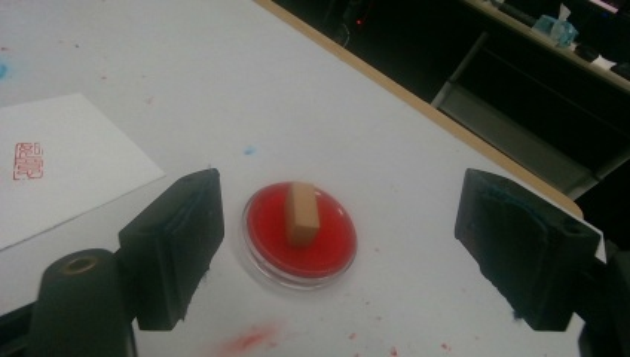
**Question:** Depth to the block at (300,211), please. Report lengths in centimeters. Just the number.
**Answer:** 19.3

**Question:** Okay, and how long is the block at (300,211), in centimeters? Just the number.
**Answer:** 3.9

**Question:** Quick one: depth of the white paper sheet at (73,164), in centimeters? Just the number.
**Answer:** 20.5

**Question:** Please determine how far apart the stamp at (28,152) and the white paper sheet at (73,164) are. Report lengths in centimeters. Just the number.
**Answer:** 2.6

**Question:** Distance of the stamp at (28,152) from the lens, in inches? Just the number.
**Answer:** 7.9

